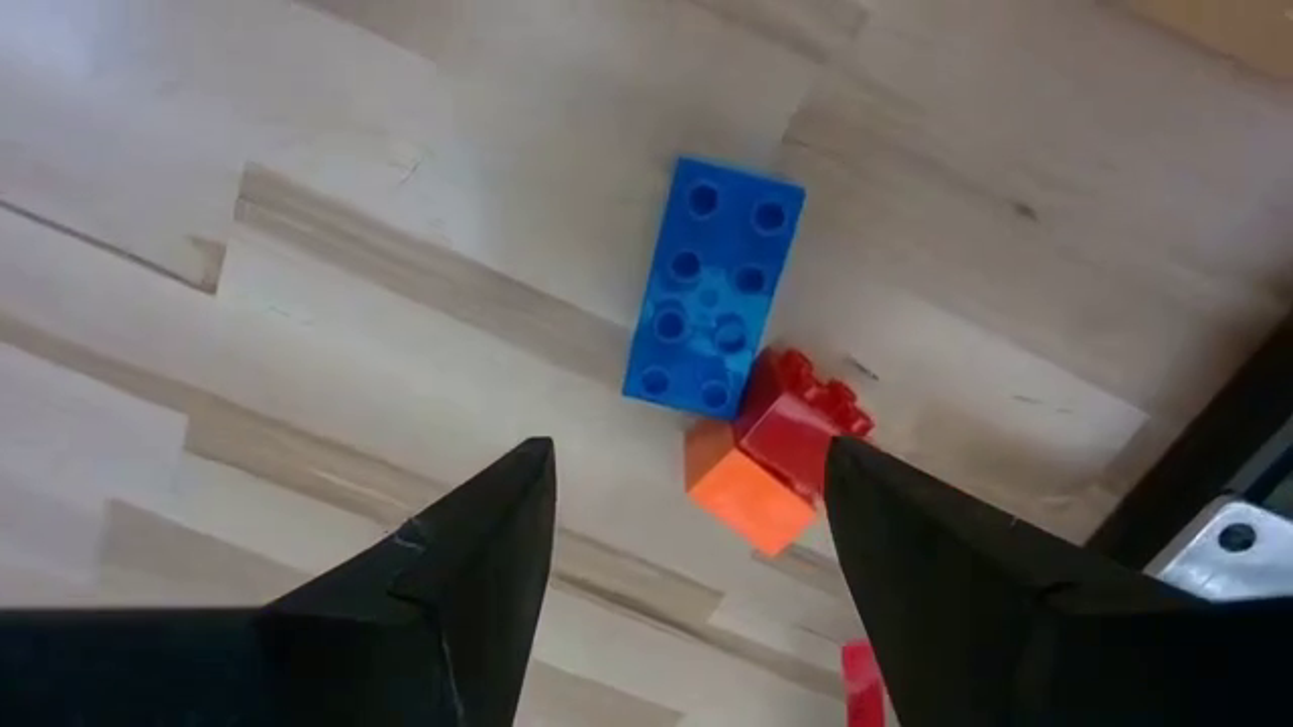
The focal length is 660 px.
**distance camera the blue block @ x=734, y=209
(in centimeters)**
around 15.7 cm

**How broad is the blue block @ x=734, y=209? (in centimeters)**
around 3.0 cm

**how long the orange block @ x=738, y=491 in real life
(in centimeters)**
around 4.1 cm

